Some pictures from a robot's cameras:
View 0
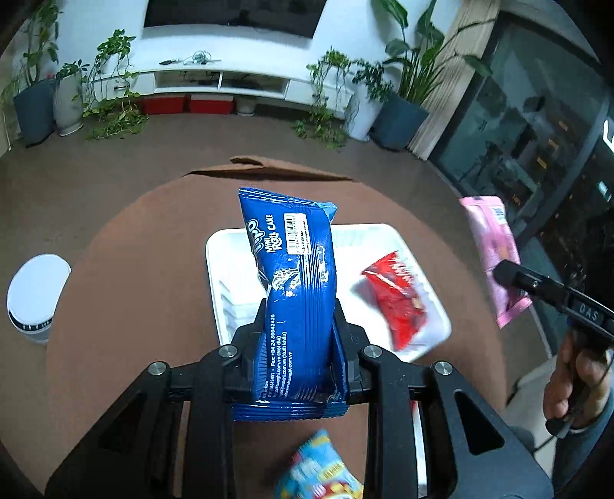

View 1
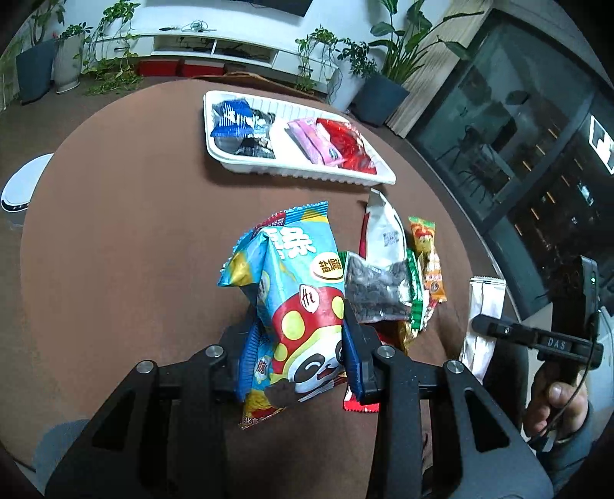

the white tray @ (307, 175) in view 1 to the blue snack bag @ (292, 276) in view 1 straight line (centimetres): 22.0
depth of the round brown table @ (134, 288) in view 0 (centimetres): 24.5
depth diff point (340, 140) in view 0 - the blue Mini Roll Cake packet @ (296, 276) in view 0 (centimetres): 200.7
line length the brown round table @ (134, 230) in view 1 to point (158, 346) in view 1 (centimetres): 10.2
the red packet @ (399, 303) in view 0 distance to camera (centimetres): 30.5
